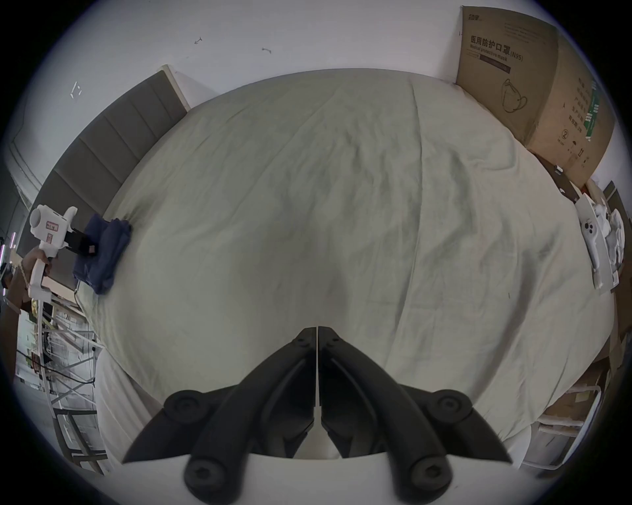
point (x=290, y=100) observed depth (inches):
16
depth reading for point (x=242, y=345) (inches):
6
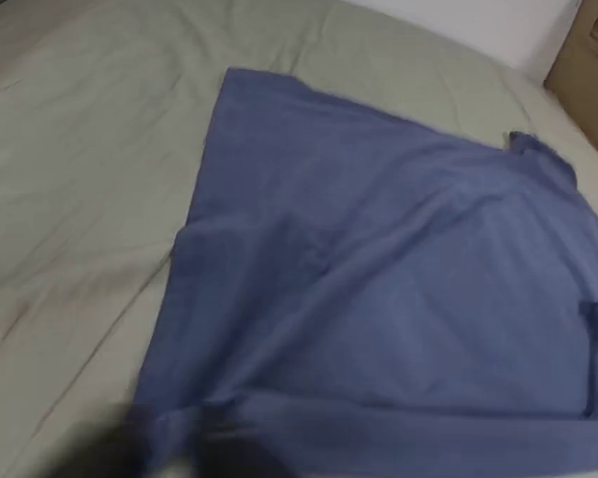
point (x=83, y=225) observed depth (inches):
11
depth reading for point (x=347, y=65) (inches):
25
